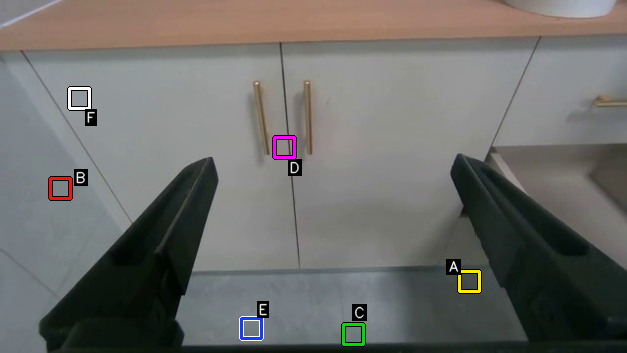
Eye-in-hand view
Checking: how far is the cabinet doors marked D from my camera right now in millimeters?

That's 627 mm.

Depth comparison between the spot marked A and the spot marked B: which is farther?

I'd go with the spot marked A.

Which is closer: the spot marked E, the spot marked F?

The spot marked F is closer to the camera.

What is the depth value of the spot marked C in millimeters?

915 mm or so.

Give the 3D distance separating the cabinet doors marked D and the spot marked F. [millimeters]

~362 mm

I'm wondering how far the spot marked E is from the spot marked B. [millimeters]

About 618 mm.

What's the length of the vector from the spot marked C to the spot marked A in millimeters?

Estimated: 421 mm.

